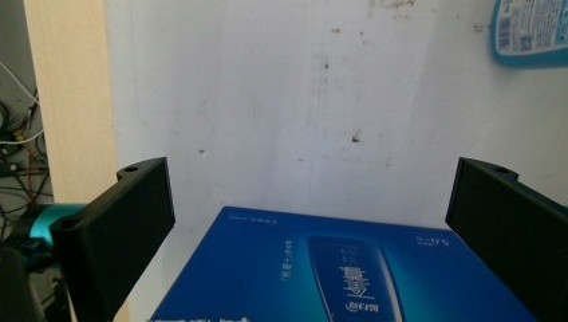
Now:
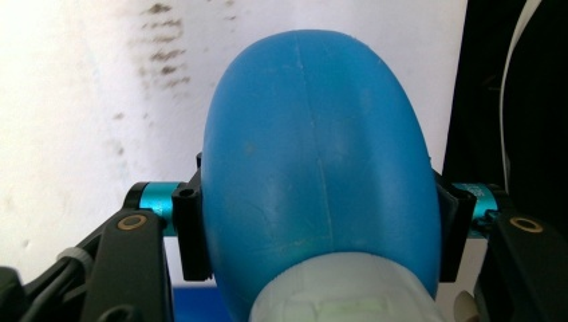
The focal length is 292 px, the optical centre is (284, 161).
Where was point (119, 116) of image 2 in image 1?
[337, 30]
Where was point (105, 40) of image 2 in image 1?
out of view
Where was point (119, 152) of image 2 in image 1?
[325, 67]
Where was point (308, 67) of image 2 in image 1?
out of view
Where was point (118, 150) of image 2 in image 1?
[324, 65]
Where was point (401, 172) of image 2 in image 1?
out of view
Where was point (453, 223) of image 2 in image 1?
out of view
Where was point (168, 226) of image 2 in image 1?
on the gripper
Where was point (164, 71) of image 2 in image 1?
out of view
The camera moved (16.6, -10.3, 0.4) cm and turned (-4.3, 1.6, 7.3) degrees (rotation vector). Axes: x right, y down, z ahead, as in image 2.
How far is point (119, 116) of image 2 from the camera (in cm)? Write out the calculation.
In image 1: (337, 30)
Lens distortion: small
With the camera's turn undone = (337, 30) rotated by (4.3, -1.6, -7.3) degrees = (311, -2)
Parallax in x = 311 - 119 = 192 px
Pixels from centre = 311 - 284 = 27 px
Depth = (focal length * move right - pixels from centre * move ahead) / parallax = (292 * 16.6 - 27 * 0.4) / 192 = (4847.2 - 10.8) / 192 = 4836.4 / 192 = 25.2 cm
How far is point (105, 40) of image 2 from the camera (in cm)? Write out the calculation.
In image 1: out of view, so can't triangulate
Depth: about 22.9 cm
